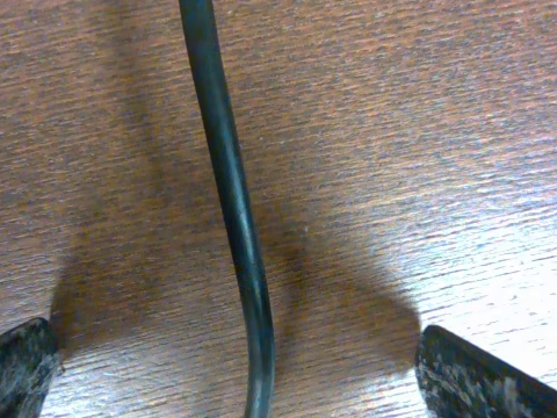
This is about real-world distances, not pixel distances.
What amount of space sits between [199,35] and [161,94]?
0.068 feet

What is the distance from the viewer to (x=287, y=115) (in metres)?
0.09

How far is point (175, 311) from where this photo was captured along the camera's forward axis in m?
0.10

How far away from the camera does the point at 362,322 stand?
10.0cm

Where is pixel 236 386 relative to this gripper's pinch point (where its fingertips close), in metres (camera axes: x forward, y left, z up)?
(0.005, 0.002, -0.013)

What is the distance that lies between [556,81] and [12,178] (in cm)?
13.5

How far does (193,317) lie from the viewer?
9.6 centimetres

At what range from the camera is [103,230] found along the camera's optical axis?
0.09 m

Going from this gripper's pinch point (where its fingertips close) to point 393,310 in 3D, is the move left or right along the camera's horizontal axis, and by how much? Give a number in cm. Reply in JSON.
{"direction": "right", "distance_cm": 3.9}

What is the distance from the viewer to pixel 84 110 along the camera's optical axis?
87mm

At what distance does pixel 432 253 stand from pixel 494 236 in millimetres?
16

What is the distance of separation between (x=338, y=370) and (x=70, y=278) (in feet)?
0.24

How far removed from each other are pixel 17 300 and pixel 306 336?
0.08 m

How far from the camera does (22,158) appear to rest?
0.09 m

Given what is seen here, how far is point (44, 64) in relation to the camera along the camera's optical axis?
0.09 m

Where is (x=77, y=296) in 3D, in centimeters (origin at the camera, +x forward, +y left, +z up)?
(9.3, 5.2, -2.3)

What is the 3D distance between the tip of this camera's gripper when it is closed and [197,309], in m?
0.01

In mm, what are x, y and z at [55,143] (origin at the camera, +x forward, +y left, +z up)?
(88, 55, 16)

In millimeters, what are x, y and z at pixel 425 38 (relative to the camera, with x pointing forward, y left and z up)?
(92, -35, 40)

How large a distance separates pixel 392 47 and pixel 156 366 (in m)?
0.10

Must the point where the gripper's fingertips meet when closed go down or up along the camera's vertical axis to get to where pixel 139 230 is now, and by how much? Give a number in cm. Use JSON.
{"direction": "up", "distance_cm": 2.8}

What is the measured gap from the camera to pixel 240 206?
0.260 feet
